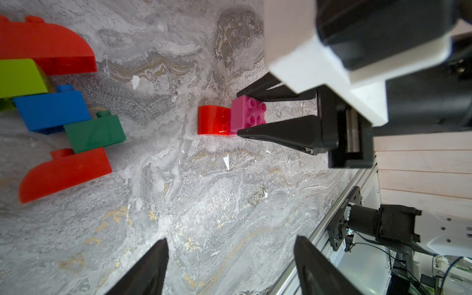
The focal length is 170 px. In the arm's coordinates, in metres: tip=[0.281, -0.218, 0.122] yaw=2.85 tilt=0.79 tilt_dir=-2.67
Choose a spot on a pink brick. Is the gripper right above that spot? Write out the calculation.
Pink brick: at (248, 114)
Going straight down, the gripper lands at: (174, 204)
Gap right in the picture ≈ 0.054 m
Gap up in the picture ≈ 0.087 m
Picture right, in the arm's axes = (cos(yaw), sin(yaw)) = (cos(2.85), sin(2.85)) = (-0.958, 0.287)
Picture up, in the arm's axes = (-sin(yaw), cos(yaw)) = (-0.287, -0.958)
Move = gap right × picture right + gap up × picture up = 0.054 × (-0.958, 0.287) + 0.087 × (-0.287, -0.958) = (-0.077, -0.068) m
Target = tip + move = (0.281, -0.218) + (-0.077, -0.068) = (0.204, -0.286) m
Distance to move = √((-0.077)² + (-0.068)²) = 0.103 m
Lined up (within 0.02 m)? 0.103 ≥ 0.02, so no
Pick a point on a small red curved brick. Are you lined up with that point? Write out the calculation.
Small red curved brick: at (213, 123)
Going straight down, the gripper lands at: (174, 204)
Gap right in the picture ≈ 0.035 m
Gap up in the picture ≈ 0.082 m
Picture right, in the arm's axes = (cos(yaw), sin(yaw)) = (cos(2.85), sin(2.85)) = (-0.958, 0.287)
Picture up, in the arm's axes = (-sin(yaw), cos(yaw)) = (-0.287, -0.958)
Move = gap right × picture right + gap up × picture up = 0.035 × (-0.958, 0.287) + 0.082 × (-0.287, -0.958) = (-0.057, -0.069) m
Target = tip + move = (0.281, -0.218) + (-0.057, -0.069) = (0.224, -0.287) m
Distance to move = √((-0.057)² + (-0.069)²) = 0.089 m
Lined up (within 0.02 m)? 0.089 ≥ 0.02, so no
